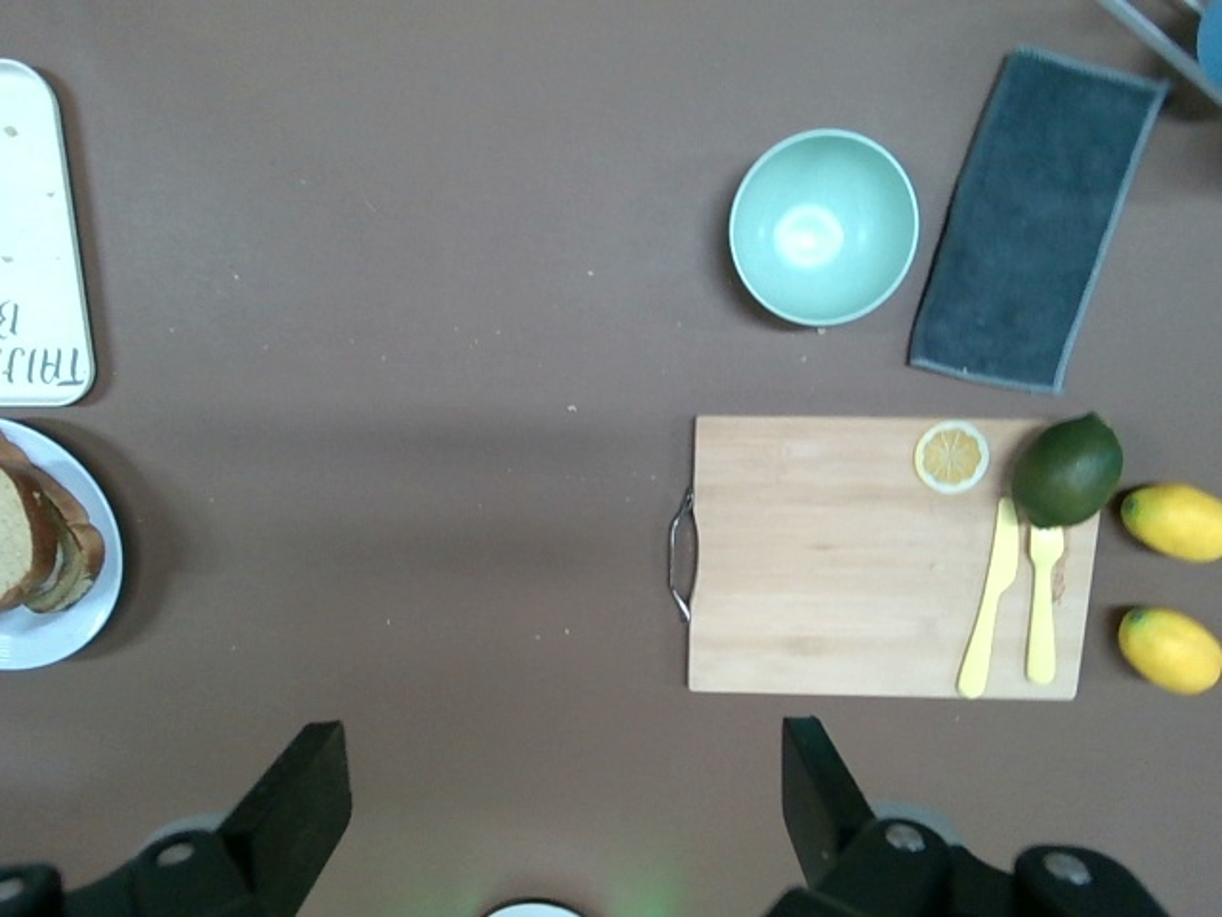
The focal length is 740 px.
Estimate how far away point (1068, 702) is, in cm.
63.4
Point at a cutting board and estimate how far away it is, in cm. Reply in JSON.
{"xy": [837, 583], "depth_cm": 61.4}
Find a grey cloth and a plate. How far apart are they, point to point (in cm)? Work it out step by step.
Grey cloth: at (1062, 132), depth ≈ 54.9 cm
Plate: at (35, 640), depth ≈ 62.5 cm
Gap across the image ≈ 92.1 cm
Depth gap = 62.5 − 54.9 = 7.6 cm
Straight-line distance = √(gap across the image² + depth gap²) = √(92.1² + 7.6²) = 92.4 cm
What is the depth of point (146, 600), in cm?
64.6
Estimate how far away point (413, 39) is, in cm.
55.6
